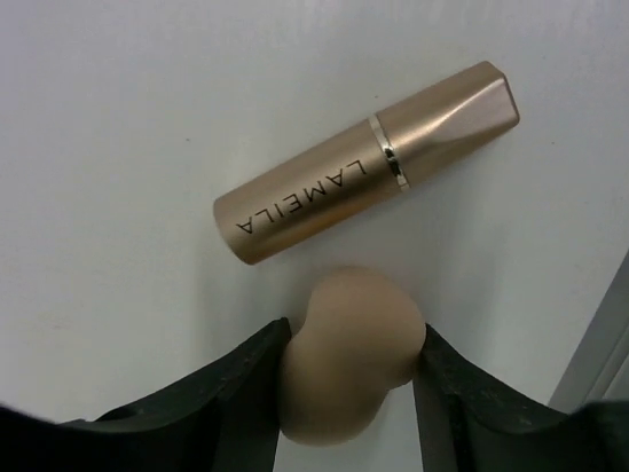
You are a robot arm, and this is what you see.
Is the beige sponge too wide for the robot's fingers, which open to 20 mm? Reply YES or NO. YES
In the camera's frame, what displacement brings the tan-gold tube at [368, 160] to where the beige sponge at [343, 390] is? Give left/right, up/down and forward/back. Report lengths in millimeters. 7 mm left, 59 mm down and 11 mm forward
